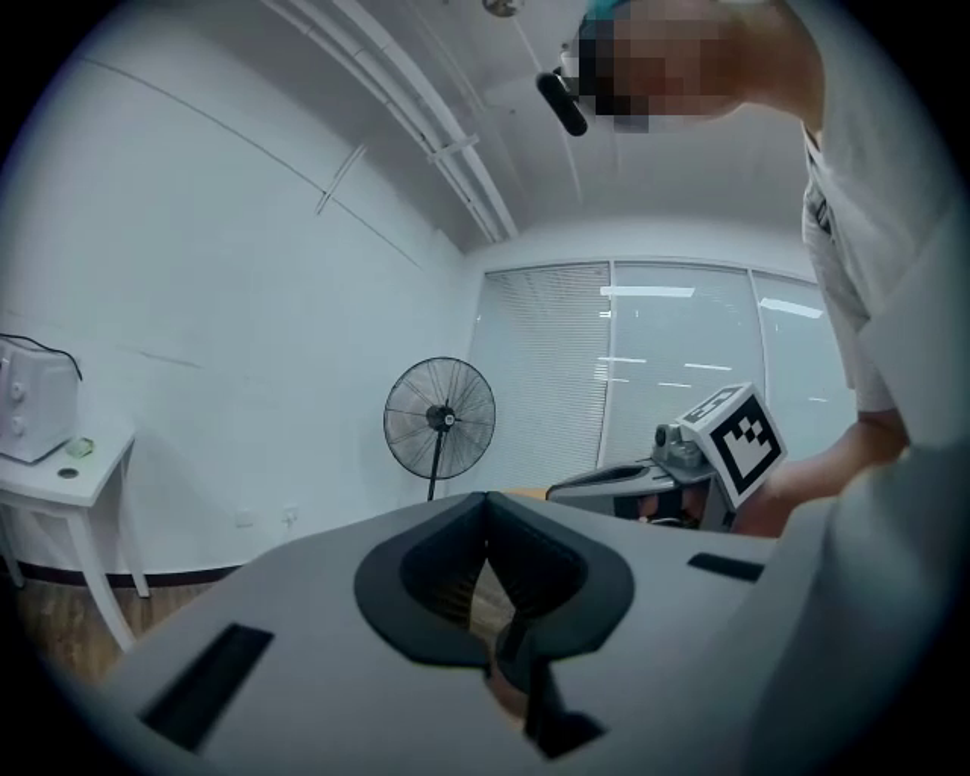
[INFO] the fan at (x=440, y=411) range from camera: 1.52 meters
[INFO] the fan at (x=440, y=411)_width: 0.79 meters
